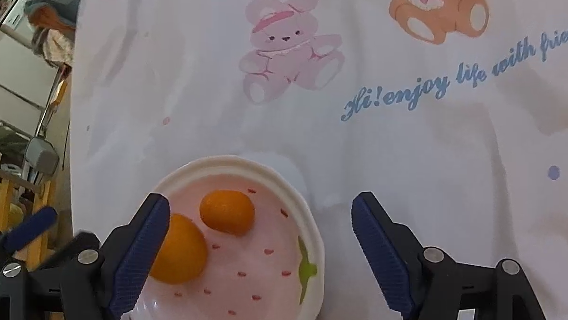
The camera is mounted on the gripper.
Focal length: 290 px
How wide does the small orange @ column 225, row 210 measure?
That'd be about 45 millimeters.
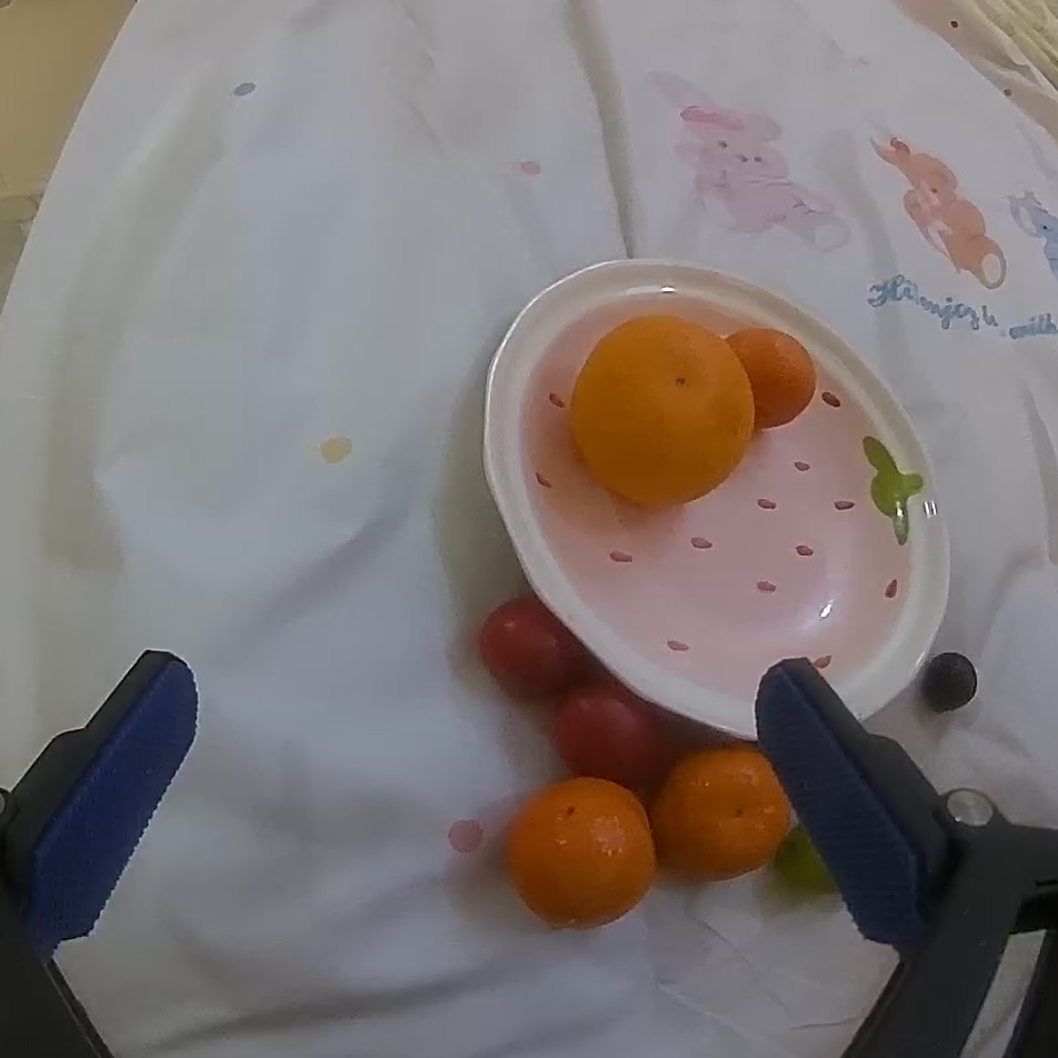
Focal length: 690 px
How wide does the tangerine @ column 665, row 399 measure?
That'd be about 61 millimeters.
